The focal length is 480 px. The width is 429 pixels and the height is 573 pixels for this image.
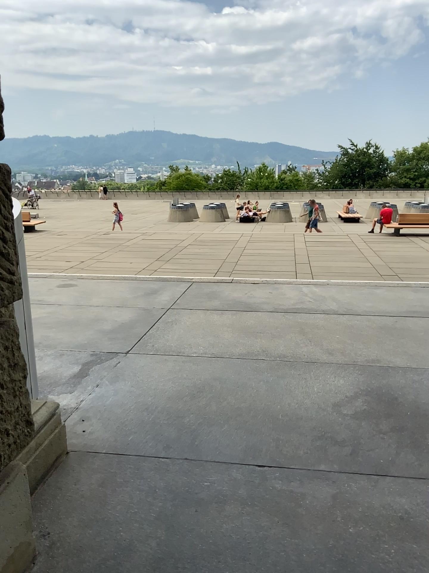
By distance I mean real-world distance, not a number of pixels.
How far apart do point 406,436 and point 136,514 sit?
149cm

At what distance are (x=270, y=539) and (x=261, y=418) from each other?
3.11 feet

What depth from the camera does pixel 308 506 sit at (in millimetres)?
2045

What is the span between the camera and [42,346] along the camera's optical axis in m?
3.95

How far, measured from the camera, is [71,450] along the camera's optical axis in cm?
247

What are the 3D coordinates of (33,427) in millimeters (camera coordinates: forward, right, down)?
(1848, -706, 553)

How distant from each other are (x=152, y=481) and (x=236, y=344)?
1916mm

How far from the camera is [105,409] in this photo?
2889 mm

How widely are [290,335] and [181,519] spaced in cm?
245

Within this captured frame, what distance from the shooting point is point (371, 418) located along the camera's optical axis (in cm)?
276

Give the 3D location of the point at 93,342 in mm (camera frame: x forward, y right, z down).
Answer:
(4074, -1040, 492)

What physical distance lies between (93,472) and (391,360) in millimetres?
2380

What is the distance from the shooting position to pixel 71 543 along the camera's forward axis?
1839 millimetres

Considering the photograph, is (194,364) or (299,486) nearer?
(299,486)

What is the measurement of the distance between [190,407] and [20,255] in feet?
5.38

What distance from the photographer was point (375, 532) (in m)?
1.89

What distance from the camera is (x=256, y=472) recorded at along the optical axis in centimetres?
228

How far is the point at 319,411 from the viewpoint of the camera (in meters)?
2.85

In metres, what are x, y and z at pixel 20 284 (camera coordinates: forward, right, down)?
(1.59, -0.65, 0.00)
